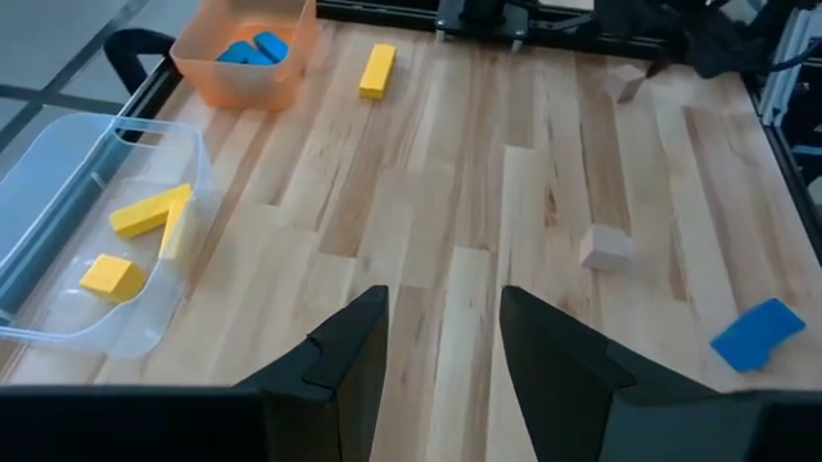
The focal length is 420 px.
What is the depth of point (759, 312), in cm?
34.6
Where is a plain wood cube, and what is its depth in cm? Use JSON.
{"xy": [606, 245], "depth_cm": 37.2}
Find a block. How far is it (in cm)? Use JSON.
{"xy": [112, 280], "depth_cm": 33.4}
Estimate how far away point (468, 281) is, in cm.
38.0
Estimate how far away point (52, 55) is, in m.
1.932
